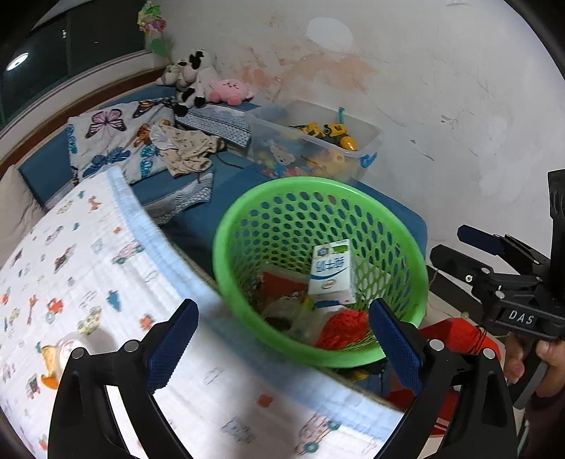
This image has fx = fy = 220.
Could you work out the distance between point (x=291, y=166) and point (x=401, y=127), in centimeters? No need to be exact. Just the number. Answer: 44
Estimate how far from the lens point (x=432, y=112) is. (Unit: centimeters) No need to be exact. Just the number. Answer: 52
Of the two, point (x=124, y=217) and point (x=388, y=109), which one is farther back? Answer: point (x=388, y=109)
Which sits in front relative to the camera, point (x=370, y=239) or point (x=291, y=166)? Answer: point (x=370, y=239)
I'd like the distance from the camera to point (x=326, y=129). (Unit: centimeters) No need to be exact. Just the number. Answer: 71
Distance from point (x=432, y=112) to point (x=370, y=239), in centimeters? No need to be exact. Just the number. Answer: 60
